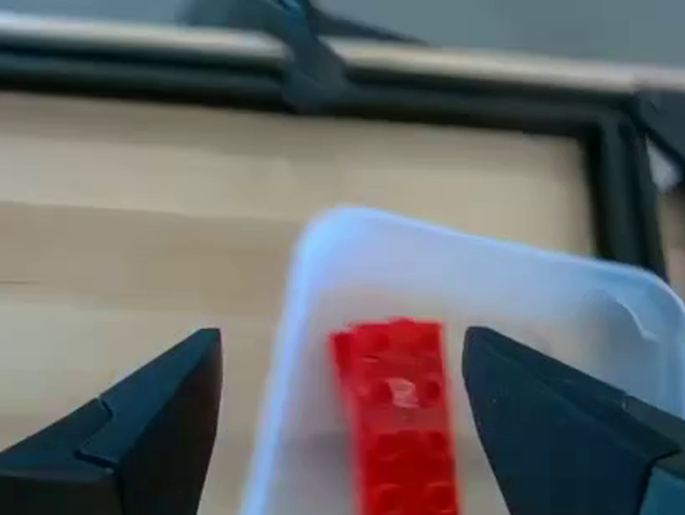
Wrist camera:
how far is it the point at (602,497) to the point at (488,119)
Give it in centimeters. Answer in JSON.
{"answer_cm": 21.7}
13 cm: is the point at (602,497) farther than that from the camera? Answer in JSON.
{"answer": false}
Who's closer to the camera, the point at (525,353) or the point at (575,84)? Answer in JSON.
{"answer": "point at (525,353)"}
